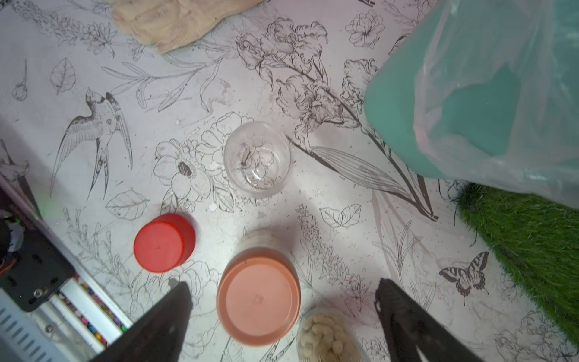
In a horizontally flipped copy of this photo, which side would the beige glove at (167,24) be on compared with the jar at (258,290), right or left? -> Right.
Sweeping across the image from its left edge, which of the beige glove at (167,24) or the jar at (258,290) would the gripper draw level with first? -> The beige glove.
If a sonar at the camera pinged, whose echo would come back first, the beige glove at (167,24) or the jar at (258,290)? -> The jar.
